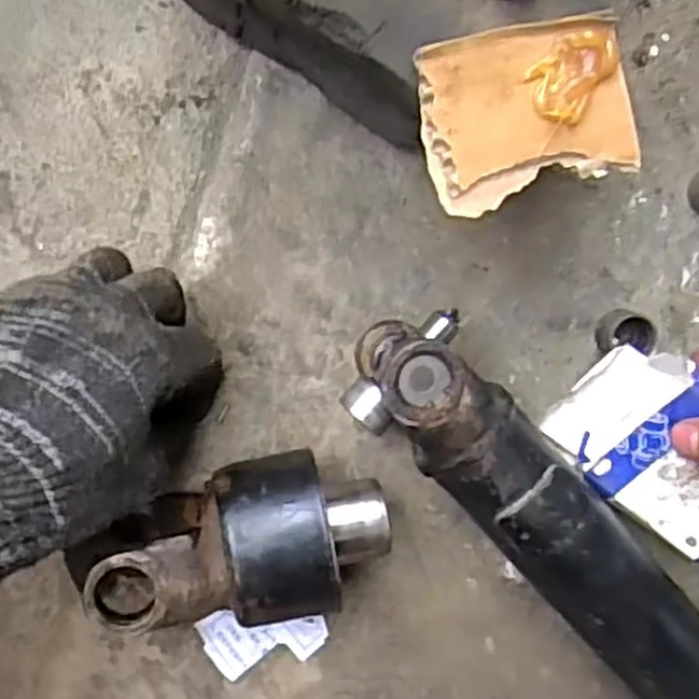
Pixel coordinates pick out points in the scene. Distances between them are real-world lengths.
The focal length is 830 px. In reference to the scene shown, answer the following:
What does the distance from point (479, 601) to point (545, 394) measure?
0.366 feet

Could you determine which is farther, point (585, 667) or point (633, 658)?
point (585, 667)

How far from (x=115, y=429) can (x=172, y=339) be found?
0.130ft

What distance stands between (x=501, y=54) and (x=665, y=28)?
0.477ft

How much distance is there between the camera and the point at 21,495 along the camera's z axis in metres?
0.270

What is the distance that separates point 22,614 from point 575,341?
0.300 m

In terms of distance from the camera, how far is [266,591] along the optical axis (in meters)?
0.341

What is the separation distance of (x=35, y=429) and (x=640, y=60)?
31.5 centimetres

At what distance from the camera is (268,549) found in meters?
0.338

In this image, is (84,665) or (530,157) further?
(84,665)

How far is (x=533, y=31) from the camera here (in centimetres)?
29.1

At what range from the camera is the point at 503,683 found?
1.443 feet

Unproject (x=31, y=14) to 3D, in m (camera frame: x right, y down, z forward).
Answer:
(-0.141, -0.149, 0.358)

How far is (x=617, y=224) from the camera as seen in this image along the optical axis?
408mm

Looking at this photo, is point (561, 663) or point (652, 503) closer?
point (652, 503)

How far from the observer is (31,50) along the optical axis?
0.361m

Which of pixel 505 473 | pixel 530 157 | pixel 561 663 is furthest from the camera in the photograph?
pixel 561 663

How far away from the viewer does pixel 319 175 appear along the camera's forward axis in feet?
1.256

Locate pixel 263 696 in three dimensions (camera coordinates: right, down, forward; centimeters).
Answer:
(-4.3, 17.2, 41.8)

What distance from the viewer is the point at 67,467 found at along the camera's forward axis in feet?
0.912

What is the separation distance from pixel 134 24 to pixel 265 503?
0.728ft

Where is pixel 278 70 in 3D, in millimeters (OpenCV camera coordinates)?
(-32, -125, 368)

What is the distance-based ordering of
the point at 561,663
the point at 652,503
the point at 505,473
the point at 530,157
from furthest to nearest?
1. the point at 561,663
2. the point at 652,503
3. the point at 505,473
4. the point at 530,157
